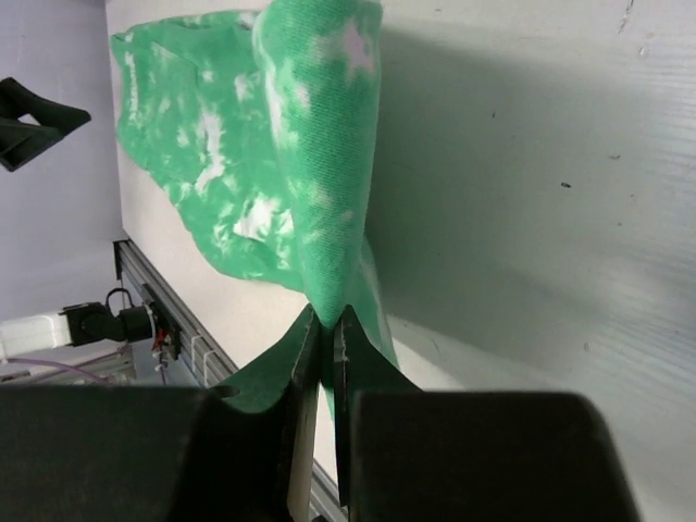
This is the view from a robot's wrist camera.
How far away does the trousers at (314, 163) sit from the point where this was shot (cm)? 11.5
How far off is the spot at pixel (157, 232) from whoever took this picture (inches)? 28.6
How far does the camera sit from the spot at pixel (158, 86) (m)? 0.499
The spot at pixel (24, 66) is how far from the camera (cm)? 77.5
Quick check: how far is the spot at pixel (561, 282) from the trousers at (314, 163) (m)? 0.141
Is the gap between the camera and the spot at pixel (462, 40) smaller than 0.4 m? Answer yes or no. yes
